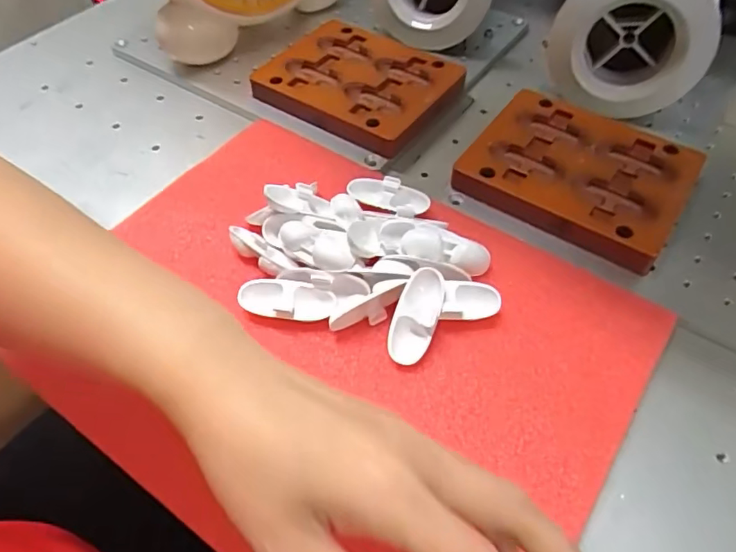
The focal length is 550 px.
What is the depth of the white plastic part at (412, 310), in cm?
32.6
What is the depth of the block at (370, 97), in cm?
48.1
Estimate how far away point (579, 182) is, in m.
0.394
